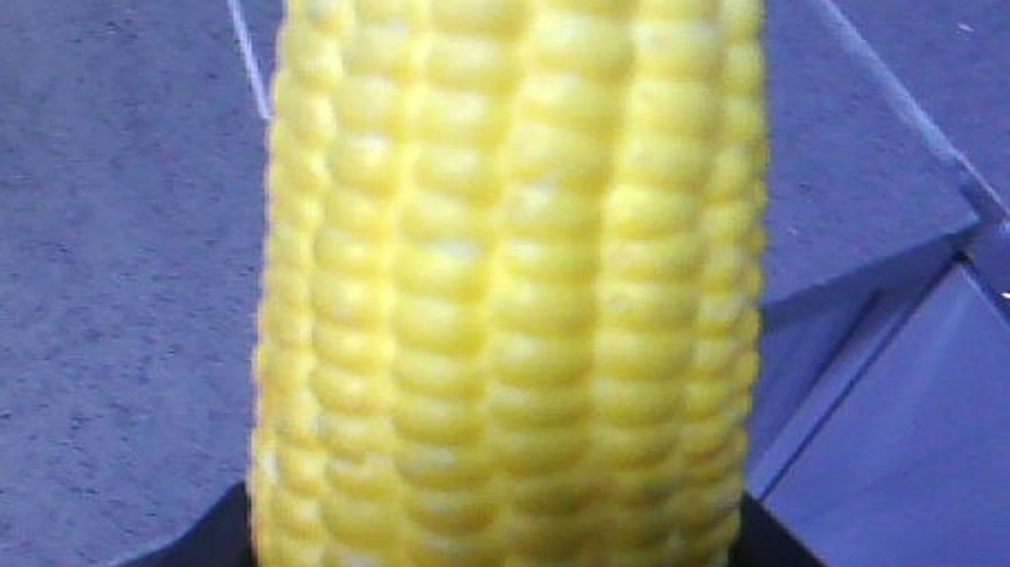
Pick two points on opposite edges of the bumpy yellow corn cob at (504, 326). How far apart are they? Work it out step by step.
True size ≈ 4.4 cm
Opposite edges: (261, 315), (754, 338)
Size in pixels = √((754 - 261)² + (338 - 315)²) = 494 px
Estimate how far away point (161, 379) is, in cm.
44.1
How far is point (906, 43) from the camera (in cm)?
55.8
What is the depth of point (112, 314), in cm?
45.6
